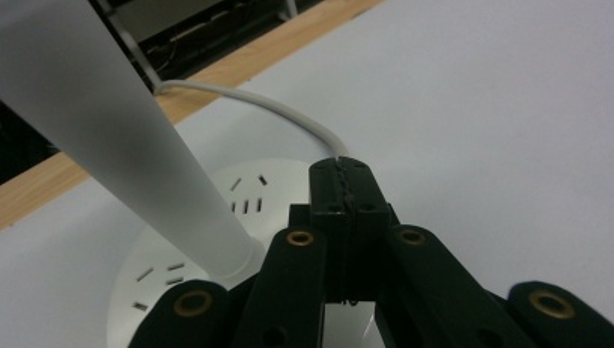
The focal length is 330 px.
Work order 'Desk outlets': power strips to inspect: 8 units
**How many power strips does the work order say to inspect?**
8 units

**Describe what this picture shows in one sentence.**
A closed black gripper is over a white surface, in front of a round white base with power outlet slots, a pale upright stem and a white cable running towards a wooden edge.

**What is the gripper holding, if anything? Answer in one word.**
Nothing

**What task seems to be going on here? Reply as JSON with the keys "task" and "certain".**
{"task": "possibly approaching or working near a round white power outlet base", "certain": false}

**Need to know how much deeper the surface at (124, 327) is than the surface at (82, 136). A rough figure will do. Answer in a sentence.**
Behind the surface at (82, 136), at a greater camera distance, sits the surface at (124, 327), by 6 cm.

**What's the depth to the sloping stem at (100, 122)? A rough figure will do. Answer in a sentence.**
In camera coordinates, the sloping stem at (100, 122) has a depth of 7 cm.

